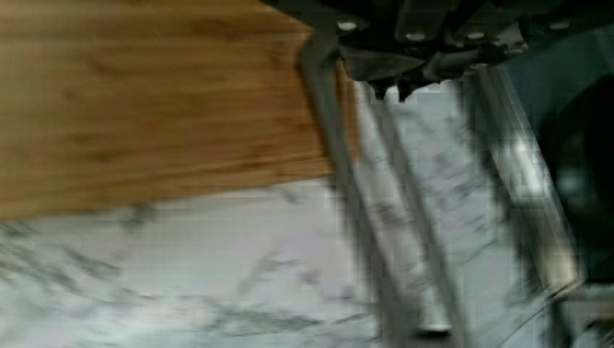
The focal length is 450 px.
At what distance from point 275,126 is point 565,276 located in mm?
308

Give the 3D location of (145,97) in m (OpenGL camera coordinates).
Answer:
(-0.130, 0.055, -0.347)

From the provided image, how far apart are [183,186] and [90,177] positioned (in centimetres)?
6.3

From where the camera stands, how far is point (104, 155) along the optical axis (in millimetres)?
326

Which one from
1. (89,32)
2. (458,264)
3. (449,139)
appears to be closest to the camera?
(89,32)

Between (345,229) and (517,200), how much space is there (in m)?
0.189

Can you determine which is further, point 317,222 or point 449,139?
point 449,139

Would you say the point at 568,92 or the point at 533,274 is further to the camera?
the point at 568,92

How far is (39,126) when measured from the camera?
31.5 centimetres

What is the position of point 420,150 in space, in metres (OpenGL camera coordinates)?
(0.108, 0.020, -0.451)

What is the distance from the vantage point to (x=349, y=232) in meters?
0.399

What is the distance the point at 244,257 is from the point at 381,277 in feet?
0.364

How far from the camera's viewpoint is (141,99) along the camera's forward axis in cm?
34.5

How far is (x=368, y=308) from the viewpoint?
0.387 meters

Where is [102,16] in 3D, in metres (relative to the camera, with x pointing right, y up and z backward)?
(-0.167, 0.120, -0.354)

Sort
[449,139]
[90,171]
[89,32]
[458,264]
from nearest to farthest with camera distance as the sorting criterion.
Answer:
1. [90,171]
2. [89,32]
3. [458,264]
4. [449,139]

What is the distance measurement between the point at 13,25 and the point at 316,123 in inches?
9.54

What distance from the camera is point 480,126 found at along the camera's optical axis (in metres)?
0.469

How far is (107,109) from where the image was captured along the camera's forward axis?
334 mm

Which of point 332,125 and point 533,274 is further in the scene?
point 533,274

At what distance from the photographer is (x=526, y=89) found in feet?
1.539

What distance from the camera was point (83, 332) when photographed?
0.303m

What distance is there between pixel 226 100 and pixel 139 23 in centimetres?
9.2
